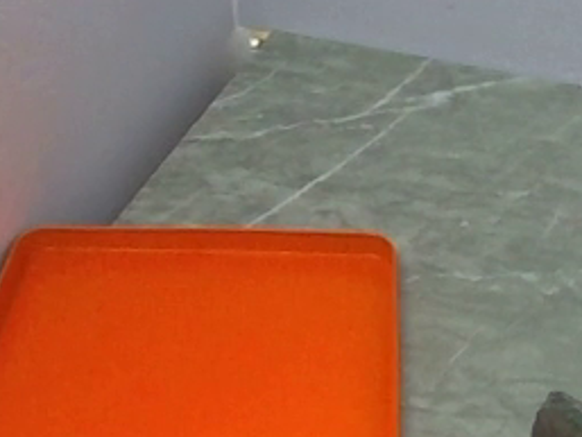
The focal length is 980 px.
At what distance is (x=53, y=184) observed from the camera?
0.537 m

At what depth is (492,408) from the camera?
44.0 cm

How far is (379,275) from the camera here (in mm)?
504

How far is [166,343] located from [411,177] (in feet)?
0.592

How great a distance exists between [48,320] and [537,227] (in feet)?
0.865

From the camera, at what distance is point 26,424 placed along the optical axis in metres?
0.443

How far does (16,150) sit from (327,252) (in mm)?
168

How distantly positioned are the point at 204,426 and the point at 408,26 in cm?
34.3

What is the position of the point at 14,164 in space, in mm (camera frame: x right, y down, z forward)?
(-140, -27, 498)

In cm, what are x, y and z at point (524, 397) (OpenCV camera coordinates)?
(10.7, 8.2, 44.4)

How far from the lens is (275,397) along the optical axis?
44.8 cm

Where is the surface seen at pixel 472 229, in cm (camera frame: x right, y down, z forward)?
(9.8, 0.7, 53.3)

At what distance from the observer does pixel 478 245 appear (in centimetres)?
52.4

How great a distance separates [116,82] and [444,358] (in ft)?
0.835

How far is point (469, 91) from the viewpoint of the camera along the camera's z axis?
0.634 m

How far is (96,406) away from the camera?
0.448 m

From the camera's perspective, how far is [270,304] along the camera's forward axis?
1.620 feet

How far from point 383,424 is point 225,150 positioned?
22.6cm
